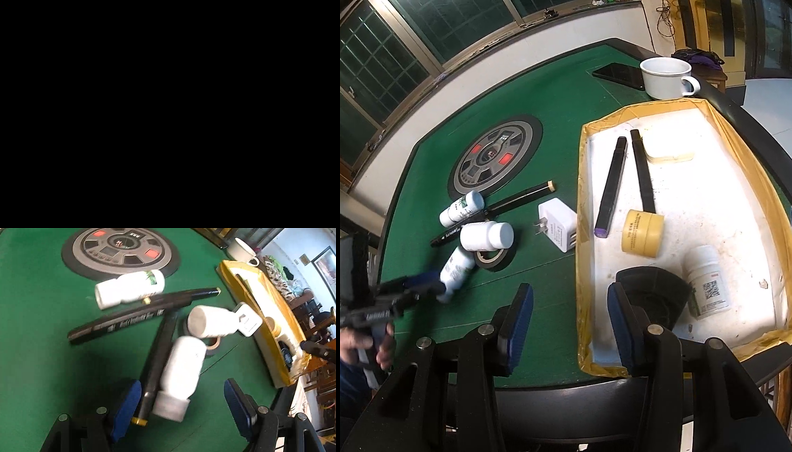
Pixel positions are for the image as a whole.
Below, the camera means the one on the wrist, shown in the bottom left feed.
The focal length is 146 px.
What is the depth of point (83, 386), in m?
0.11
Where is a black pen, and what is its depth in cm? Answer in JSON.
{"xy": [157, 361], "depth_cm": 13.7}
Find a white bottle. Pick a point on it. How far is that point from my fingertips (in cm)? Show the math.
Where the fingertips would meet: at (181, 380), depth ≈ 13.1 cm
White bottle: at (180, 374), depth ≈ 12.5 cm
Ahead = object depth - fingertip depth = 12.5 - 13.1 = -0.6 cm
Right of the fingertips ≈ -0.1 cm
Down from the fingertips ≈ -0.7 cm
Straight-line distance = √(ahead² + right² + down²) = √((-0.6)² + (-0.1)² + (-0.7)²) = 0.9 cm
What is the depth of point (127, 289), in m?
0.14
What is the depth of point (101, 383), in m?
0.12
